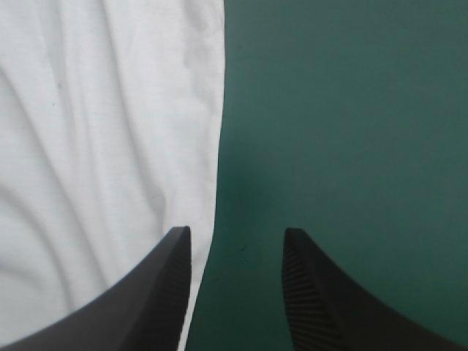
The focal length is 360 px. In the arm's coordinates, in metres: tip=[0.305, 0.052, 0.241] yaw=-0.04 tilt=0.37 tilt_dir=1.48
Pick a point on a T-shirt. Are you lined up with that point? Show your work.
T-shirt: at (96, 146)
Where the gripper would land: (230, 200)
Gap right in the picture ≈ -0.102 m
Gap up in the picture ≈ 0.041 m
Picture right, in the arm's axes = (cos(yaw), sin(yaw)) = (cos(-0.04), sin(-0.04)) = (0.999, -0.040)
Picture up, in the arm's axes = (-sin(yaw), cos(yaw)) = (0.040, 0.999)
Move = gap right * picture right + gap up * picture up = -0.102 * (0.999, -0.040) + 0.041 * (0.040, 0.999) = (-0.100, 0.045) m
New position = tip + move = (0.305, 0.052) + (-0.100, 0.045) = (0.205, 0.097) m
Length of the move = sqrt((-0.100)^2 + 0.045^2) = 0.110 m
Lined up (within 0.02 m)? 0.110 >= 0.02, so no
